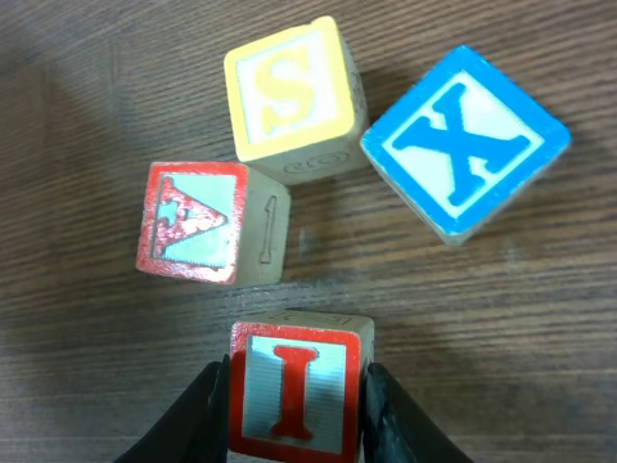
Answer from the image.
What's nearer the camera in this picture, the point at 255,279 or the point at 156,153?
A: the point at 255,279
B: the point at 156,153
A
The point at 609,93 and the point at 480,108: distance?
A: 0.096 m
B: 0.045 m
B
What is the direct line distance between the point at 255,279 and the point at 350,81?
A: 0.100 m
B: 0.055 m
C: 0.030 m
B
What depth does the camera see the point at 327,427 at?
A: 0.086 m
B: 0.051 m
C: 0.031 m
A
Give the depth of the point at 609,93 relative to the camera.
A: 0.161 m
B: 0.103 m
B
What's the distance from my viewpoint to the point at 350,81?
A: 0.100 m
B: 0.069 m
A
